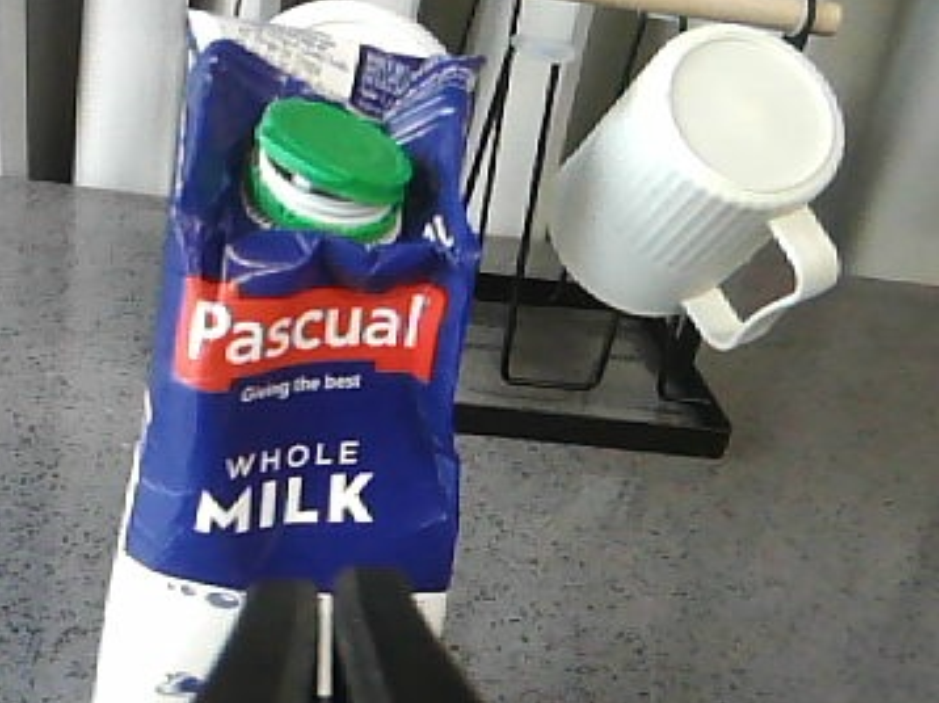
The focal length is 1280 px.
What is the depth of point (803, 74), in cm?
46.3
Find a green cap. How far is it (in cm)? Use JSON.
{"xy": [334, 148], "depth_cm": 23.6}
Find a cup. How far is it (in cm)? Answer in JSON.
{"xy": [706, 161], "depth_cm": 44.3}
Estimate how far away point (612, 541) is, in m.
0.47
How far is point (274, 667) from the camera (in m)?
0.10
